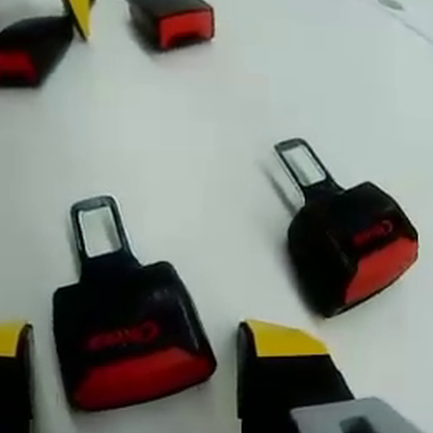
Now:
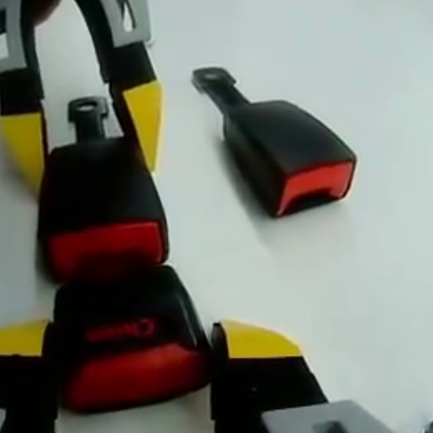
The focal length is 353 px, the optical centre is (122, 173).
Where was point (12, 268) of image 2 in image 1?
[0, 95]
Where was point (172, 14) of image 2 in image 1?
out of view
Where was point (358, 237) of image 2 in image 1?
[220, 56]
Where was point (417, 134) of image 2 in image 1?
[286, 8]
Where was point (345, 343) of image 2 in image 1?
[208, 102]
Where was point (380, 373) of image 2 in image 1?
[236, 117]
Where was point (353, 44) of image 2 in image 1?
out of view
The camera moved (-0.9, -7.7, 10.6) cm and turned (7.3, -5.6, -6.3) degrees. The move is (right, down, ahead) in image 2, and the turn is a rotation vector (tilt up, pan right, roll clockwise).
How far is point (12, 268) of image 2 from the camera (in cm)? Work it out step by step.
Match in image 1: (0, 95)
Lens distortion: too large to triangulate
Depth ≈ 15.2 cm
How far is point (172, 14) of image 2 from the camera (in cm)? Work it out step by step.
Match in image 1: out of view, so can't triangulate
Depth ≈ 39.6 cm
